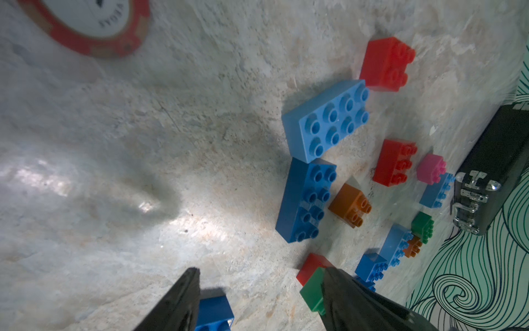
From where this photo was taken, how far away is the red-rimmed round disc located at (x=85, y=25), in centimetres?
6.9 cm

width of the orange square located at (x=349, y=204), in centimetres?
3.5 cm

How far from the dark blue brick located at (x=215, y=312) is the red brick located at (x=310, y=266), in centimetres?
10.8 cm

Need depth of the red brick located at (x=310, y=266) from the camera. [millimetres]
203 mm

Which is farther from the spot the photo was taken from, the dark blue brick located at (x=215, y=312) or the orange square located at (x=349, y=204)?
The orange square

